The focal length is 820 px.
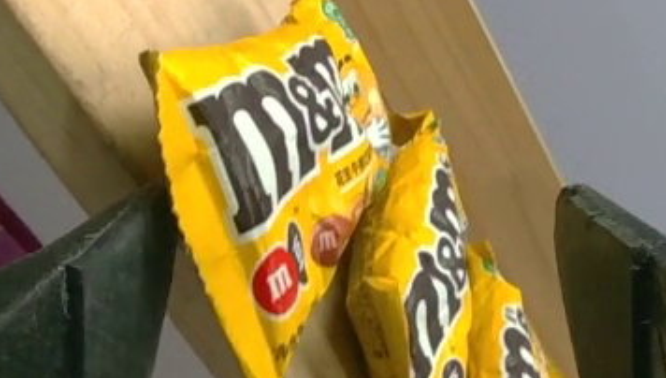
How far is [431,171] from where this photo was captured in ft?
0.76

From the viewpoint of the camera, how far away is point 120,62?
16.4 centimetres

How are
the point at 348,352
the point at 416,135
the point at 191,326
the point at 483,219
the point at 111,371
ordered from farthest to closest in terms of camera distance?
the point at 483,219 → the point at 416,135 → the point at 348,352 → the point at 191,326 → the point at 111,371

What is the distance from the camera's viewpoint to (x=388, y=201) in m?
0.22

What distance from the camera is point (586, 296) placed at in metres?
0.13

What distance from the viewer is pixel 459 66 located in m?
0.33

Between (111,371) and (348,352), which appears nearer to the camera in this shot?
(111,371)

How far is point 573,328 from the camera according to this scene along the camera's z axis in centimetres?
13.8

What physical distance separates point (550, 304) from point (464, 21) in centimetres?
14.3

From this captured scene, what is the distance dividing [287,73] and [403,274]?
56 millimetres

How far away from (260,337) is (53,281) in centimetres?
5.8

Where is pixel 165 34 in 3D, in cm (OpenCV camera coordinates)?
(-3.8, -3.6, 18.6)

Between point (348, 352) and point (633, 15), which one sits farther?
point (633, 15)

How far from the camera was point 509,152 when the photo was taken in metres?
0.34

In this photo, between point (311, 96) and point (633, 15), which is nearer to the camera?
point (311, 96)

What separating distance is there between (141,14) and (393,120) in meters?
0.11

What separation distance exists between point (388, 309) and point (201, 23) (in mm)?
85

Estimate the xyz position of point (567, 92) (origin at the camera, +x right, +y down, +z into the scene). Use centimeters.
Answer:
(18.1, -7.4, 61.2)

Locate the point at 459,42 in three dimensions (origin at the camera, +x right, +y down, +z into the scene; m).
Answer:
(0.051, -0.059, 0.322)

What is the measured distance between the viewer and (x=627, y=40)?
23.33 inches

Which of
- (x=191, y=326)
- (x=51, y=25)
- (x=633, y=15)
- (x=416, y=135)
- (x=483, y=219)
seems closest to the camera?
(x=51, y=25)

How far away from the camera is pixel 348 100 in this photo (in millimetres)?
198

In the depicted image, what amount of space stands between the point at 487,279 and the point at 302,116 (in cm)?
11.4
